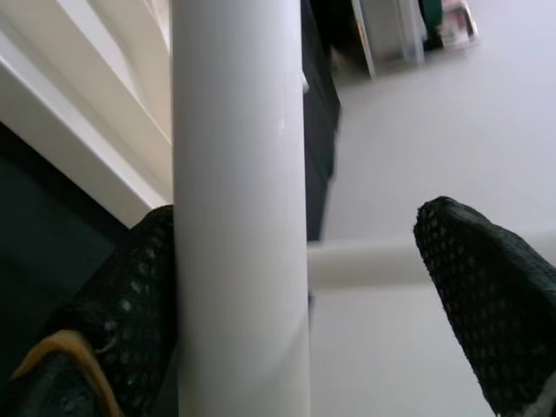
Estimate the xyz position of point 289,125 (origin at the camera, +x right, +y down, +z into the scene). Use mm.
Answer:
(2, -17, 77)

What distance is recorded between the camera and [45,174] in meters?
0.201

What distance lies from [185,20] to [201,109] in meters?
0.019

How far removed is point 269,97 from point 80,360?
0.188 ft

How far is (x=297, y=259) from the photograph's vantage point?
0.079m

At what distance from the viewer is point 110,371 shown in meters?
0.056

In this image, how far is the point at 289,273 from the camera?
7.7cm

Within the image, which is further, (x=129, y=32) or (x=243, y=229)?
(x=129, y=32)

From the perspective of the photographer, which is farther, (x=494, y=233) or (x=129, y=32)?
(x=129, y=32)

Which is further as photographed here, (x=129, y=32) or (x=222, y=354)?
(x=129, y=32)

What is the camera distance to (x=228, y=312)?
0.071m

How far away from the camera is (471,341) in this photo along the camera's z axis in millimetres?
73

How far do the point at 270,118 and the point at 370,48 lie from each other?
928 mm

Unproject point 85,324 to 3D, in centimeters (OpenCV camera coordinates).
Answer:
(-3.0, 1.9, 5.5)

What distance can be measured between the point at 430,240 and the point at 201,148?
60mm

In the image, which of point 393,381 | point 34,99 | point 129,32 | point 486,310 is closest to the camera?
point 486,310

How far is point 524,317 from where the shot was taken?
0.195 ft

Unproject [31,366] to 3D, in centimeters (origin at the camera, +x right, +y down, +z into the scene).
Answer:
(-3.7, 2.4, 5.3)

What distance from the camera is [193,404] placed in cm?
7.6

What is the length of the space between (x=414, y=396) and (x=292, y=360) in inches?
17.44

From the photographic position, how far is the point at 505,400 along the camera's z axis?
65mm

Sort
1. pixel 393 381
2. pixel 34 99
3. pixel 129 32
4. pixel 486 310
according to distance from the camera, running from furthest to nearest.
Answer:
pixel 393 381 → pixel 129 32 → pixel 34 99 → pixel 486 310
